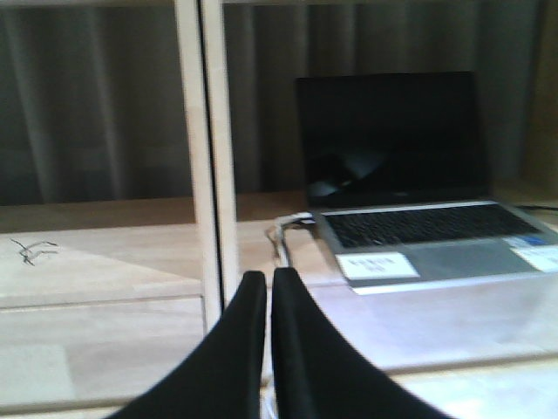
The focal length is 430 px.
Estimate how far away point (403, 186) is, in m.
0.673
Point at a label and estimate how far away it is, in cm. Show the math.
Location: (384, 265)
Endpoints: (340, 267), (410, 264)
Apparent size = √((410 − 340)² + (267 − 264)²) = 70 px
Physical size ≈ 8.1 cm
Depth = focal length × physical size ÷ apparent size = 430 × 8.1 ÷ 70 = 49.8 cm
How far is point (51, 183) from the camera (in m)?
0.782
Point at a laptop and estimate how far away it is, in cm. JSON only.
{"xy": [405, 211], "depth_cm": 64.2}
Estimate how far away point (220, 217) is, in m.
0.464
